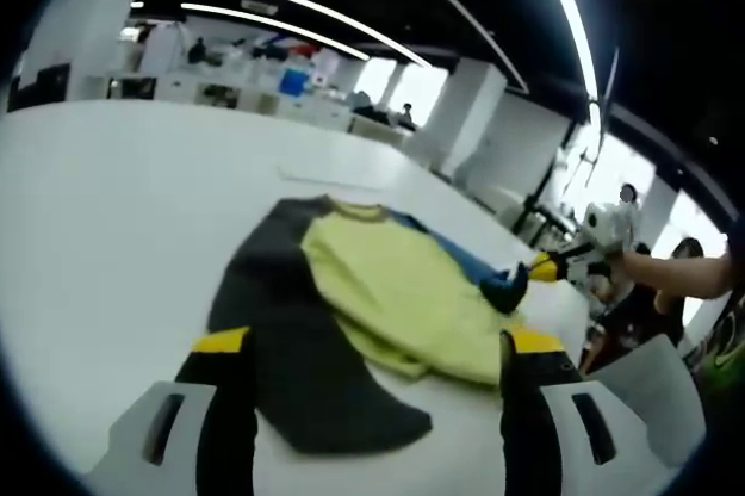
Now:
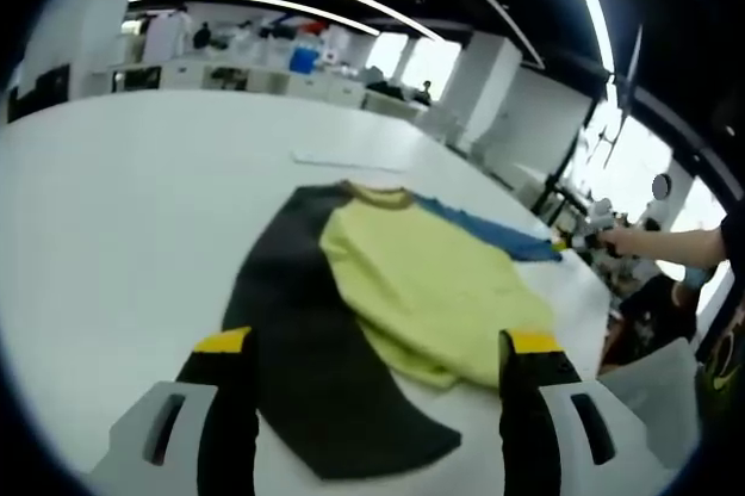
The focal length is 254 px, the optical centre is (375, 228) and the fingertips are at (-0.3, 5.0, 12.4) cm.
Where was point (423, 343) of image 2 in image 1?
[395, 336]
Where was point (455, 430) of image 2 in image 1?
[426, 414]
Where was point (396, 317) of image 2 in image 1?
[372, 314]
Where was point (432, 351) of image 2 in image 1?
[403, 342]
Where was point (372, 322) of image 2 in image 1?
[349, 317]
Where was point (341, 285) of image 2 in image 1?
[319, 284]
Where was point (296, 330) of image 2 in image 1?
[277, 322]
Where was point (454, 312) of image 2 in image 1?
[426, 313]
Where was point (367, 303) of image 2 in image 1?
[344, 301]
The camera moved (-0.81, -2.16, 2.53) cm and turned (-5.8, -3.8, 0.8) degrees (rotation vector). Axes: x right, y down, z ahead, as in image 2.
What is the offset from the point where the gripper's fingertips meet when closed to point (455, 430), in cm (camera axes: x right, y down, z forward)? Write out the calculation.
In image 1: (426, 414)
Lens distortion: too large to triangulate
Depth by eye: about 13.8 cm
Right of the camera: about 6.0 cm
Down from the camera: about 15.3 cm
Offset = (right, down, depth) - fingertips = (6.0, 15.3, 13.8) - (-0.3, 5.0, 12.4) = (6.3, 10.3, 1.4) cm
If I closed now, would that point be between the fingertips? no
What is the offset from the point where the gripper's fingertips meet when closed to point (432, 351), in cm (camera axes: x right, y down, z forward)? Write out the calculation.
In image 1: (403, 342)
Lens distortion: too large to triangulate
Depth by eye: about 18.9 cm
Right of the camera: about 4.7 cm
Down from the camera: about 10.2 cm
Offset = (right, down, depth) - fingertips = (4.7, 10.2, 18.9) - (-0.3, 5.0, 12.4) = (5.0, 5.2, 6.5) cm
If I closed now, would that point be between the fingertips? no
